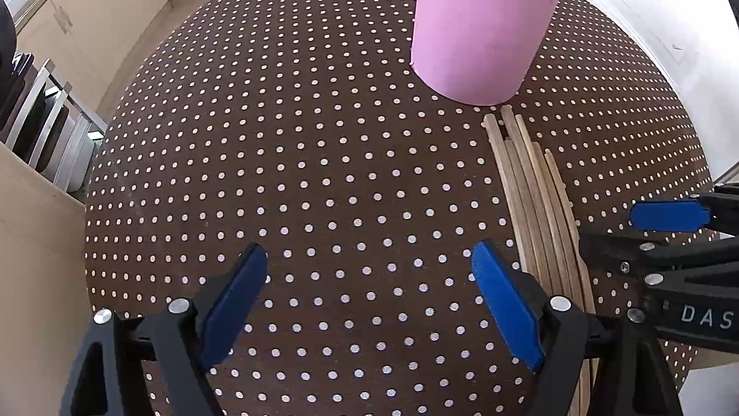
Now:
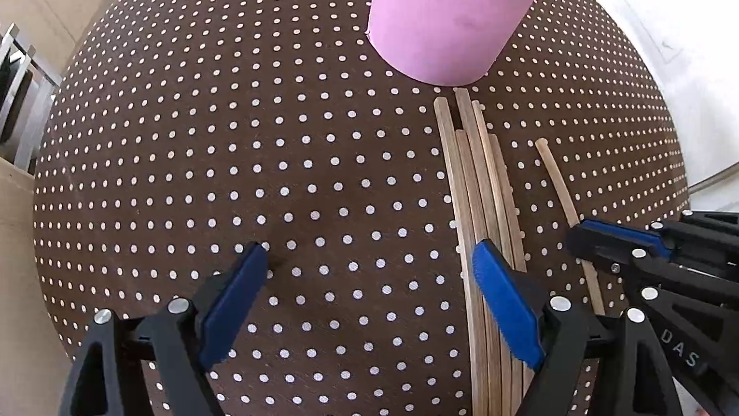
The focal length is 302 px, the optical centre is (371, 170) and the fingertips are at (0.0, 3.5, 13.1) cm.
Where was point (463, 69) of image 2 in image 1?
[496, 89]
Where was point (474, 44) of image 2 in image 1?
[504, 65]
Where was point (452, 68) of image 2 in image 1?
[487, 88]
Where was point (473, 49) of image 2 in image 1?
[503, 69]
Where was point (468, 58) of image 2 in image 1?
[500, 79]
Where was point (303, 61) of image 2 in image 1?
[358, 90]
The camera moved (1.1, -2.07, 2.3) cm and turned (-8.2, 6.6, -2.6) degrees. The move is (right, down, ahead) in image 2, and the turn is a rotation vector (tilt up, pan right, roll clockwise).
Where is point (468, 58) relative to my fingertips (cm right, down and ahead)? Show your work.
Same point in image 1: (500, 79)
Lens distortion: too large to triangulate
Depth ≈ 14.8 cm
Right of the camera ≈ 5.2 cm
Down from the camera ≈ -6.0 cm
From the fingertips = (right, down, depth) − fingertips = (5.2, -6.0, 14.8) − (0.0, 3.5, 13.1) = (5.2, -9.5, 1.7) cm
Between the fingers? no
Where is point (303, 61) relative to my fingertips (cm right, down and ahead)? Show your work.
Same point in image 1: (358, 90)
Lens distortion: too large to triangulate
Depth ≈ 16.6 cm
Right of the camera ≈ -3.9 cm
Down from the camera ≈ -6.4 cm
From the fingertips = (right, down, depth) − fingertips = (-3.9, -6.4, 16.6) − (0.0, 3.5, 13.1) = (-3.9, -9.9, 3.5) cm
Between the fingers? no
